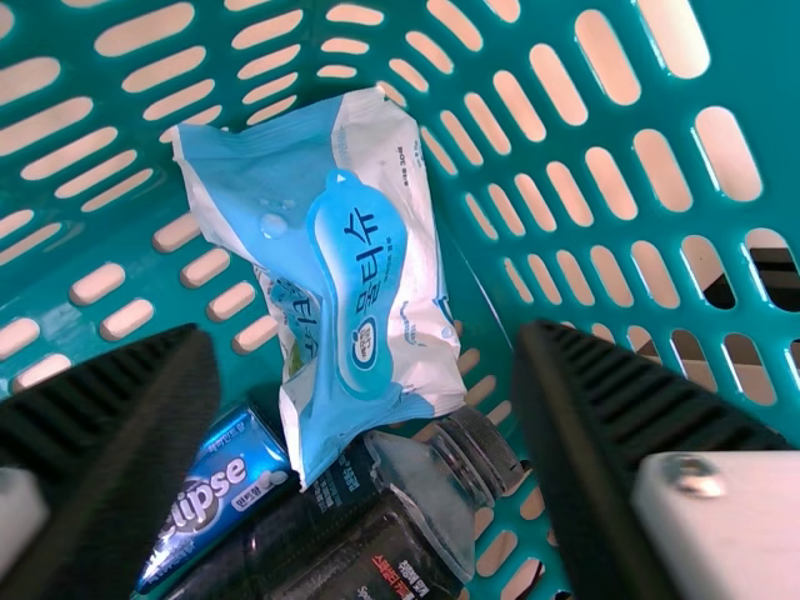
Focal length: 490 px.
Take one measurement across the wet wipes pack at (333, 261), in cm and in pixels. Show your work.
Physical size ≈ 12.7 cm
Endpoints: (287, 113), (385, 424)
Size in the image = √((385 − 287)² + (424 − 113)²) = 326 px
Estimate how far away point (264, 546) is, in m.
0.180
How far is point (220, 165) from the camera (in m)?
0.167
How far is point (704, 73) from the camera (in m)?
0.112
